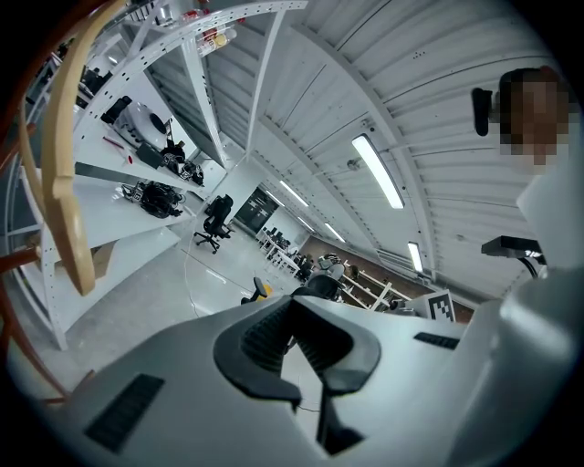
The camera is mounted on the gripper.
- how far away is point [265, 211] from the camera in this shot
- Around 4409 mm.
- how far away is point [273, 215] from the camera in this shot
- Around 4443 mm.
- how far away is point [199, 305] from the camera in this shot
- Around 1270 mm.
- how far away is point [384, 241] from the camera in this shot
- Around 3574 mm.
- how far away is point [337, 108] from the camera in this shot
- Around 1394 mm.
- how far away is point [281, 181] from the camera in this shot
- Around 4272 mm.
